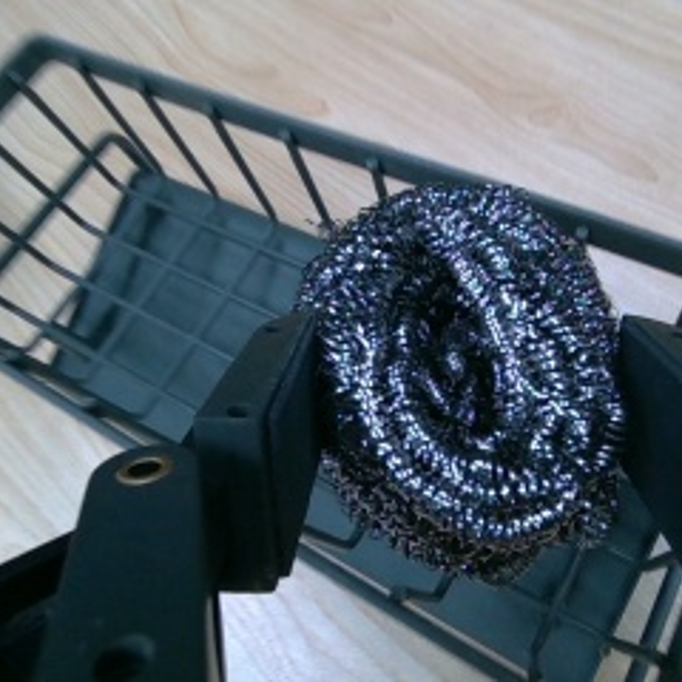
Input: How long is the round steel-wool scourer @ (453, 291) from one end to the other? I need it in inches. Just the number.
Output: 2.6
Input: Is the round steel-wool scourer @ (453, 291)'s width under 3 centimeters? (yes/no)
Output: no
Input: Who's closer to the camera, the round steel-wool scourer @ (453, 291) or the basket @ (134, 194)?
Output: round steel-wool scourer
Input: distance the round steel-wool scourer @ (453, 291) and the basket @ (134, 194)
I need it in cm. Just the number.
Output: 18.6
